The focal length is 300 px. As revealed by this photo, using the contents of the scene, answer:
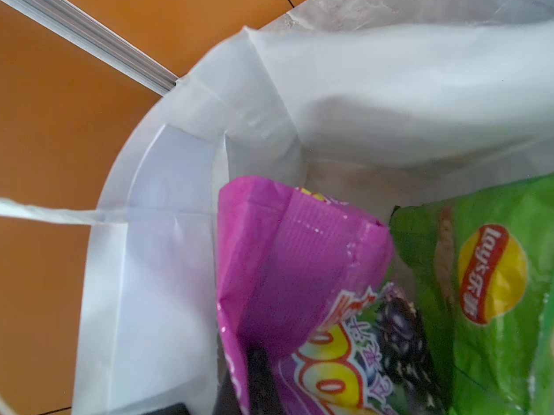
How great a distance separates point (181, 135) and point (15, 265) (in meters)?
0.490

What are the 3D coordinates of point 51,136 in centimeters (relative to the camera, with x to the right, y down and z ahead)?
(-39.7, -11.7, 47.9)

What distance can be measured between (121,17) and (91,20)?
0.059 m

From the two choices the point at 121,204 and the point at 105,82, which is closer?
the point at 121,204

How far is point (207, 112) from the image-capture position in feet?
0.414

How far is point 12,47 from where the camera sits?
0.440 meters

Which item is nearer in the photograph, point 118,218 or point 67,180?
point 118,218

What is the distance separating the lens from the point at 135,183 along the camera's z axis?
0.101 metres

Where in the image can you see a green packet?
(497, 303)

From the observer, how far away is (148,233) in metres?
0.102

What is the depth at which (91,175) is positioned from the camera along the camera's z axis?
20.85 inches

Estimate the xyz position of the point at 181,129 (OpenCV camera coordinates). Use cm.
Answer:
(-4.1, -3.1, 12.0)

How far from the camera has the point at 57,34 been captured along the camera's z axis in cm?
49.8

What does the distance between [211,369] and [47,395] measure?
1.727 feet

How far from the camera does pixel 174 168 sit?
4.56 inches

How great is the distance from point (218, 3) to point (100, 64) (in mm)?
270

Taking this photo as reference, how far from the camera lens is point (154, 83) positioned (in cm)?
65.4

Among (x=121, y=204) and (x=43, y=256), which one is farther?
(x=43, y=256)

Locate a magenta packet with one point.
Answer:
(291, 268)
